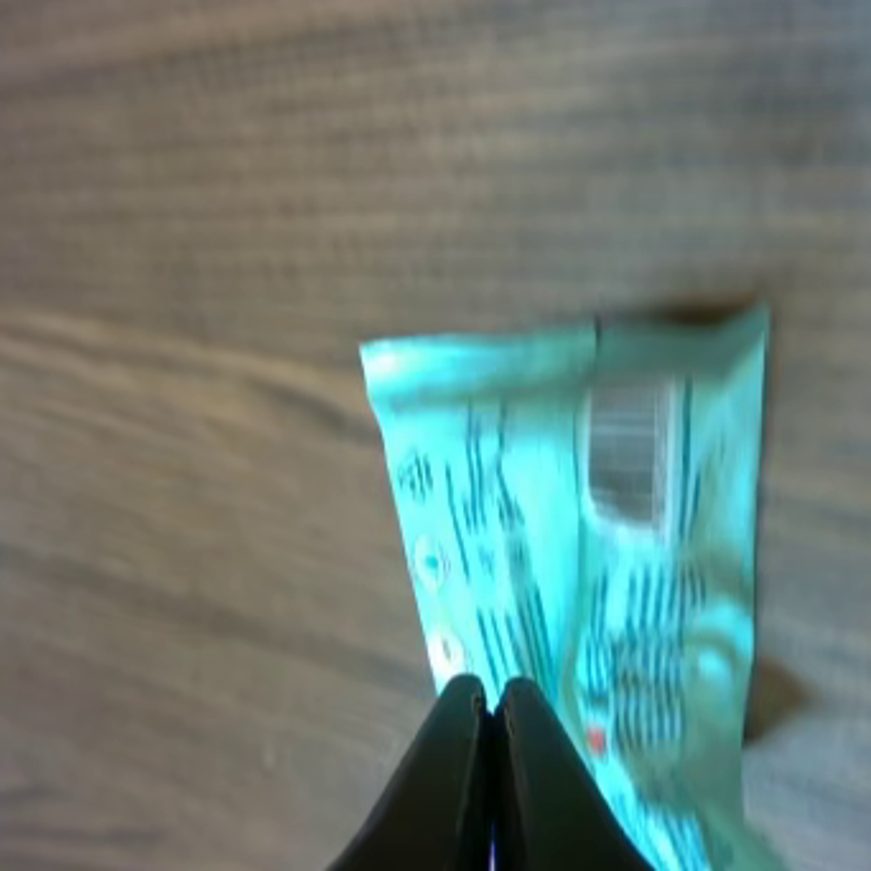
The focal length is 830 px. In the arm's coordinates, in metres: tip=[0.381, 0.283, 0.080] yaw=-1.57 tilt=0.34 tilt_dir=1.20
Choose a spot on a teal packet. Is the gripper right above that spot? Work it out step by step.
Teal packet: pixel (574, 434)
Where the gripper would land: (612, 481)
Error right in the picture ≈ -0.009 m
Error up in the picture ≈ 0.009 m
Picture right, in the arm's axes = (cos(yaw), sin(yaw)) = (cos(-1.57), sin(-1.57)) = (0.001, -1.000)
Picture up, in the arm's axes = (-sin(yaw), cos(yaw)) = (1.000, 0.001)
Move = error right * picture right + error up * picture up = -0.009 * (0.001, -1.000) + 0.009 * (1.000, 0.001) = (0.009, 0.009) m
Target = tip + move = (0.381, 0.283) + (0.009, 0.009) = (0.390, 0.292) m
Distance to move = sqrt(0.009^2 + 0.009^2) = 0.013 m
Lined up (within 0.02 m)? 0.013 < 0.02, so yes
